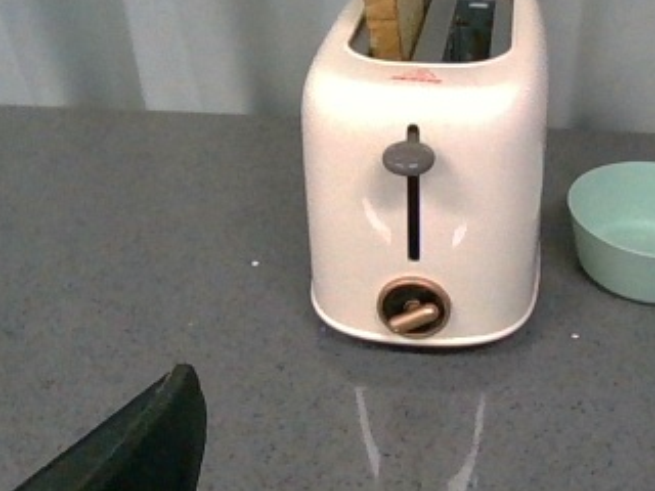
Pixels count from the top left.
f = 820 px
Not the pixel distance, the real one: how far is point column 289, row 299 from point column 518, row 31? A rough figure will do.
Looks like 217 mm.
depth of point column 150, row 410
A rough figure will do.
Close to 92 mm.
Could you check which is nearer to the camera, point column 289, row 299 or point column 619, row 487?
I'd say point column 619, row 487.
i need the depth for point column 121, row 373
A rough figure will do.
Estimated at 483 mm.
